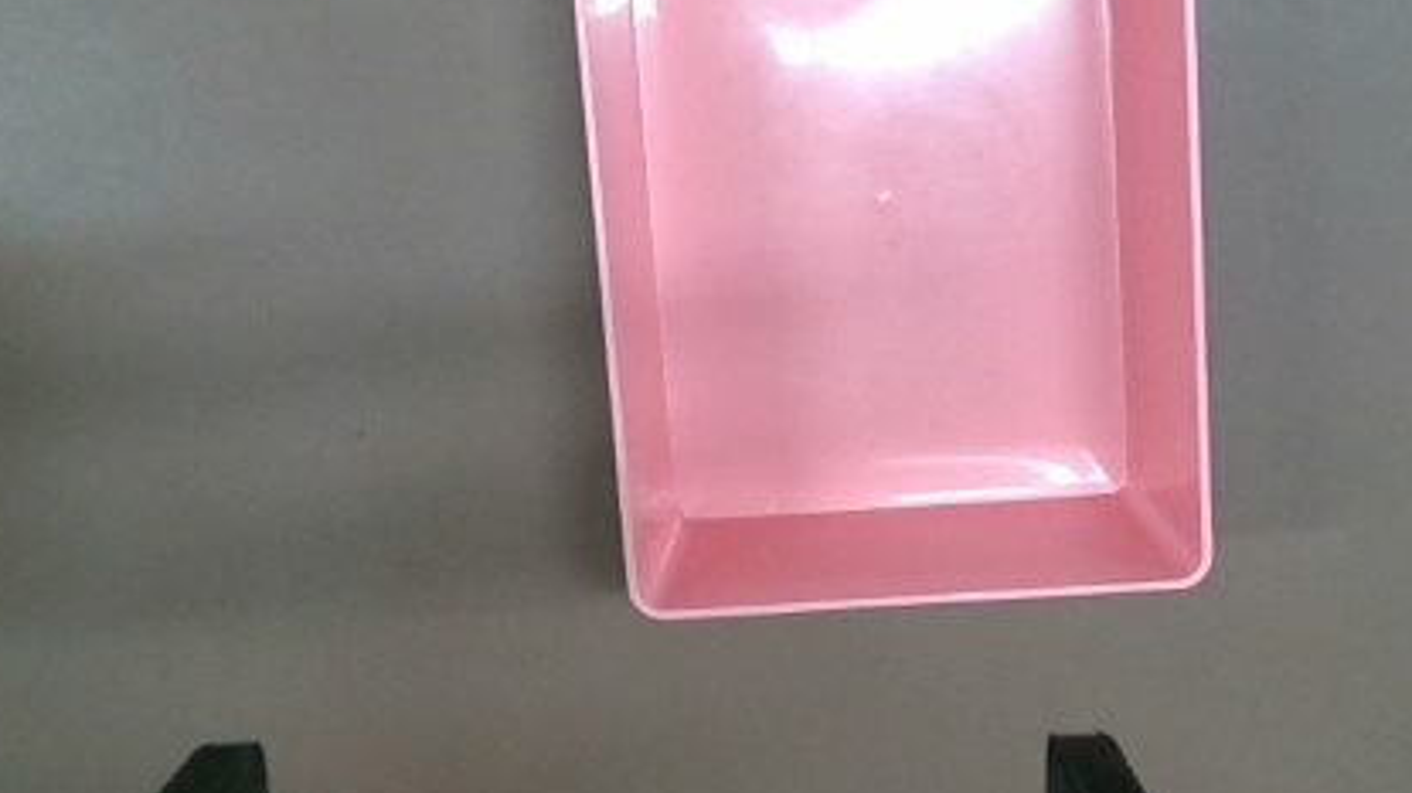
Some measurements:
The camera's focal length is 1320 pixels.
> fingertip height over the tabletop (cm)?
roughly 47.0 centimeters
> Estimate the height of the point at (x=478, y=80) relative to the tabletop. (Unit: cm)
roughly 0.0 centimeters
